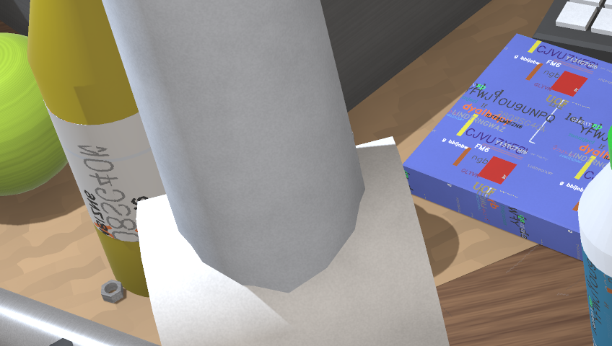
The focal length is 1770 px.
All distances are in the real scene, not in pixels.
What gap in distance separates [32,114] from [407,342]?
317mm

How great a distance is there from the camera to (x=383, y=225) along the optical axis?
599mm

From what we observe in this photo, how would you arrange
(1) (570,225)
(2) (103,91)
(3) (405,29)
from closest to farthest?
(2) (103,91) → (1) (570,225) → (3) (405,29)

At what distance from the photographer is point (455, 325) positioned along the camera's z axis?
0.793 meters

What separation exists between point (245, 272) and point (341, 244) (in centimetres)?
3.4

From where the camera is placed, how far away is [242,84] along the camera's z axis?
545 mm

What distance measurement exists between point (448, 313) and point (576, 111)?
122 millimetres

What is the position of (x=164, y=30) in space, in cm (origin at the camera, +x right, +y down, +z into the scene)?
(-4.3, -4.3, 53.3)

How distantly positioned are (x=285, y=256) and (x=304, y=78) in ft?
0.214

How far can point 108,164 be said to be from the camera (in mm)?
776

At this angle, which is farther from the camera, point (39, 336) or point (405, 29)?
point (405, 29)

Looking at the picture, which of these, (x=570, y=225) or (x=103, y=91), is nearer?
(x=103, y=91)

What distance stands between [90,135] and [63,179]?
0.151m

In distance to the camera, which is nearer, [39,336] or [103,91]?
[103,91]

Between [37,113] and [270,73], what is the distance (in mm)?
337

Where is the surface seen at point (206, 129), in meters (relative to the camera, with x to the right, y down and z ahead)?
(-0.031, -0.014, 0.556)

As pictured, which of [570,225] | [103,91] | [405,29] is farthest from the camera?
[405,29]

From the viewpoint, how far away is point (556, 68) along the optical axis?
868 mm

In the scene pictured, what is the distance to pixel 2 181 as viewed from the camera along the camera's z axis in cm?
87.1

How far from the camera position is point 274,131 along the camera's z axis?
0.559 metres

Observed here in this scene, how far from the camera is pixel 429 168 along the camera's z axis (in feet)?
2.744

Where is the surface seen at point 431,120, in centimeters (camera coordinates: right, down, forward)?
(6.3, -2.7, 88.9)

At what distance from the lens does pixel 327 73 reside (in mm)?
569
